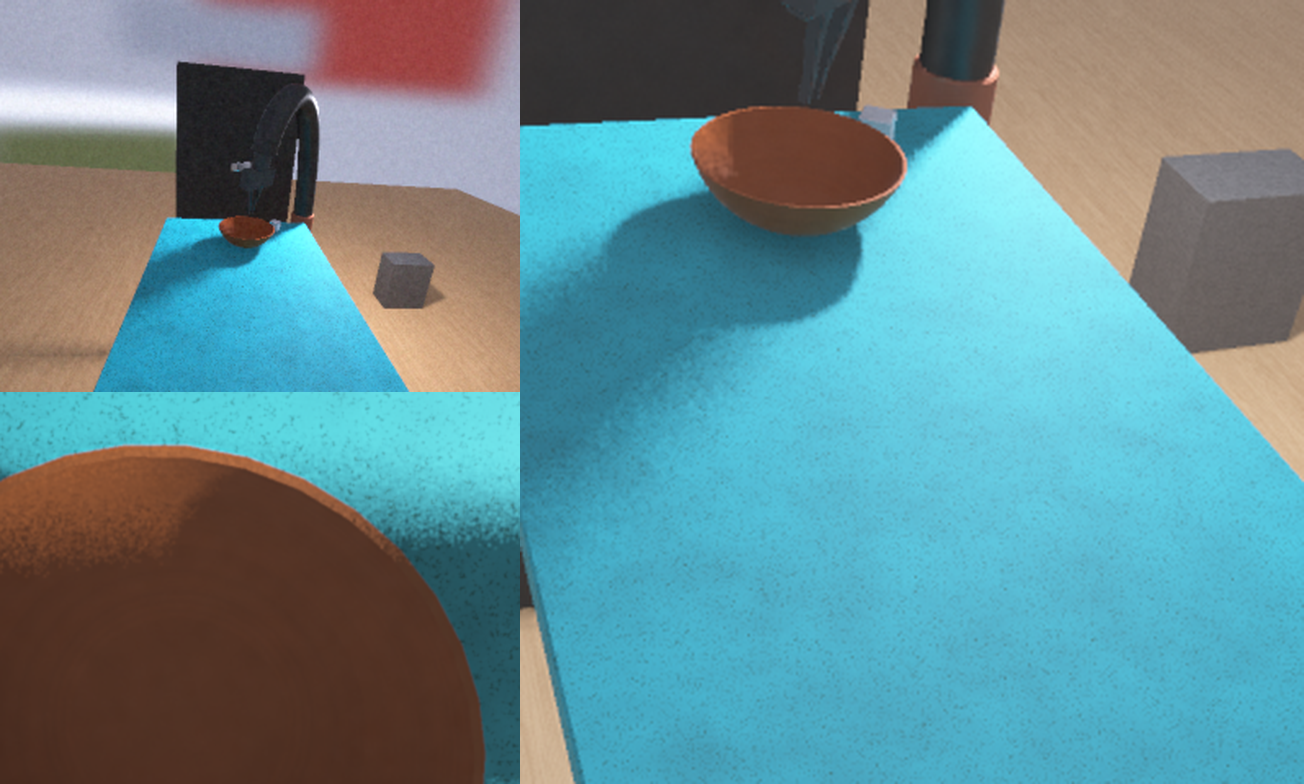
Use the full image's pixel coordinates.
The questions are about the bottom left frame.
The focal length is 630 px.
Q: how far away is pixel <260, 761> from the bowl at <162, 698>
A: 4.2 centimeters
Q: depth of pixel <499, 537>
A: 22.2 centimeters
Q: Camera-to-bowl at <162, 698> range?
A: 22.0 centimeters
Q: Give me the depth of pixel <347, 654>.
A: 20.7 centimeters
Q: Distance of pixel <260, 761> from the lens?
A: 22.3 centimeters
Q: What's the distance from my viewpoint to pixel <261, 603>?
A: 21.4 centimeters
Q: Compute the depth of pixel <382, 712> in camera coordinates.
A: 20.4 centimeters
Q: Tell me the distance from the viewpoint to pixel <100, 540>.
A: 19.7 centimeters
